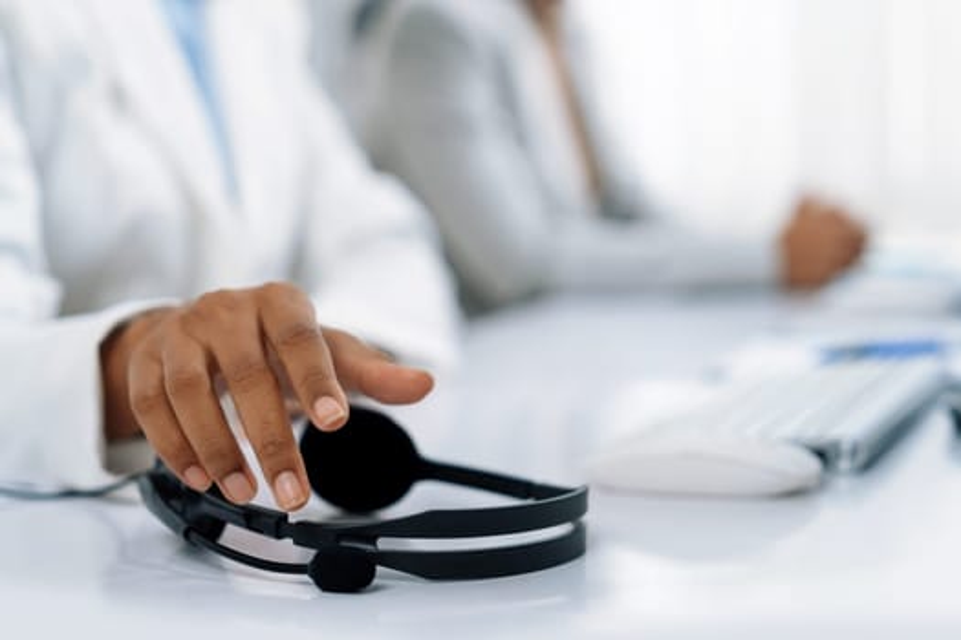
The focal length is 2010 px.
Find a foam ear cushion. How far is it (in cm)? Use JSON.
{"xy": [361, 461], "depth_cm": 97.7}
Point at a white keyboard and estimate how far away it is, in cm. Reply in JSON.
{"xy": [822, 406], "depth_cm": 112.6}
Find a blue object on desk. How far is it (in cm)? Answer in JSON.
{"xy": [885, 350], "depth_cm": 145.5}
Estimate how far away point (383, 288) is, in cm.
153.3
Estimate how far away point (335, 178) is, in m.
1.729
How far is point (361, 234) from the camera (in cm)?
168.3
